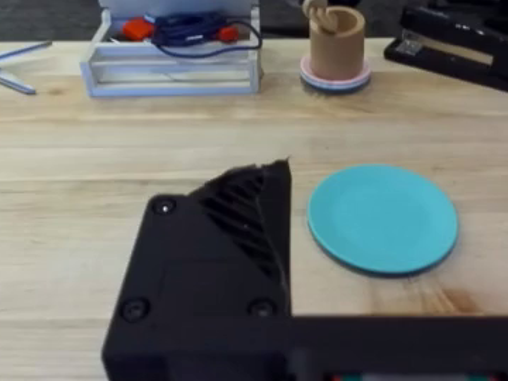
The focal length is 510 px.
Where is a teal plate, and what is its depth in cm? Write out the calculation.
Position in the image: (381, 213)
Endpoints: (308, 220), (456, 220)
Size in the image = 456 - 308 = 148 px
Actual size ≈ 11.3 cm
Depth = focal length * actual size / size in the image = 510 * 11.3 / 148 = 38.9 cm
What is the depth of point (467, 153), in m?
0.470
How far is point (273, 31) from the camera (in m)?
2.461
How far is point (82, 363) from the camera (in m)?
0.309
